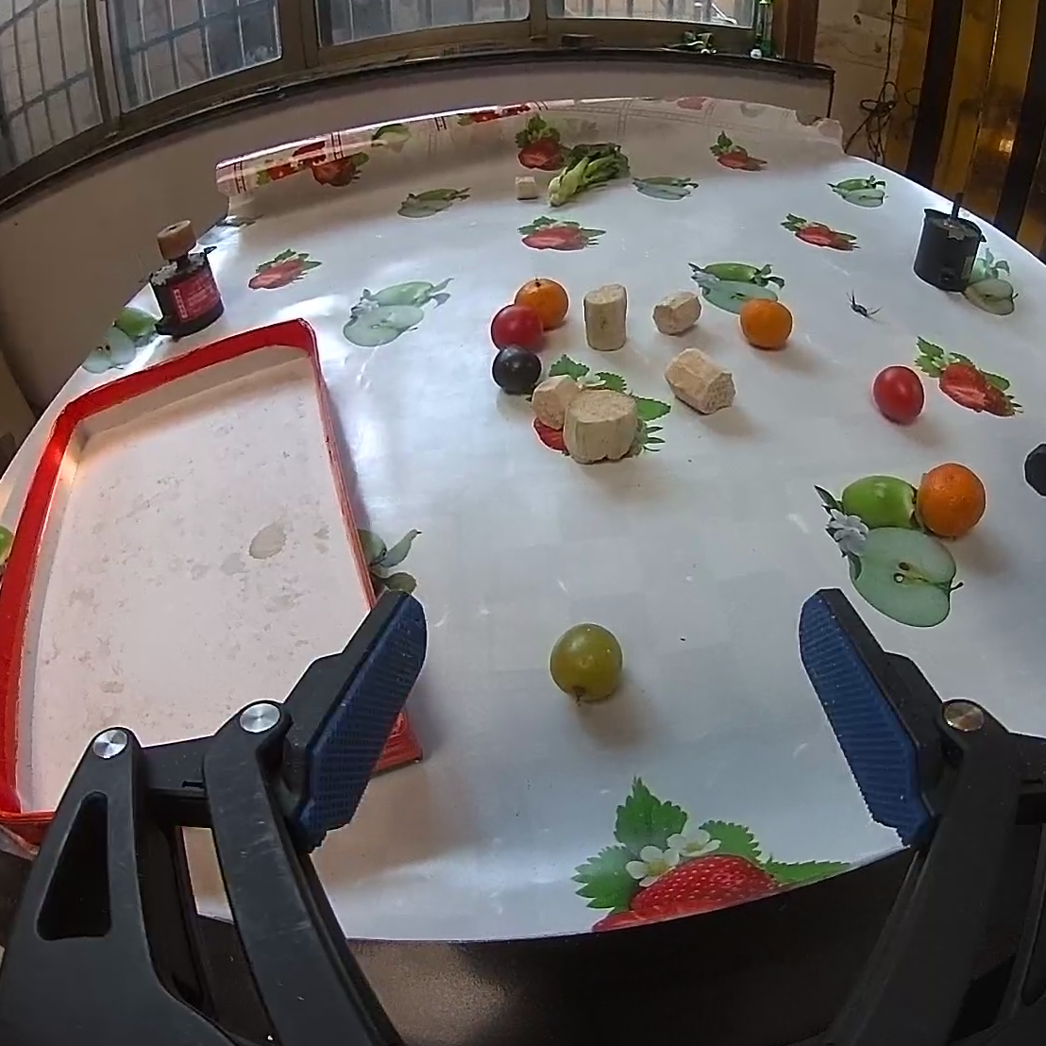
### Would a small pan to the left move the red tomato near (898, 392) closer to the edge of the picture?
yes

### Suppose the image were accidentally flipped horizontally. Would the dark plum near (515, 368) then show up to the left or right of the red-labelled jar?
left

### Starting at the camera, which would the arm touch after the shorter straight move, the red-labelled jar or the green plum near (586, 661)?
the green plum

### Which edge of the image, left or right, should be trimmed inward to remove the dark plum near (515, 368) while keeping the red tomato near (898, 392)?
left

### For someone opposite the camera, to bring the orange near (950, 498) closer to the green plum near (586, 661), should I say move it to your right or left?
right

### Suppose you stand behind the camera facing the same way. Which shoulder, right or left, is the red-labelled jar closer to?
left

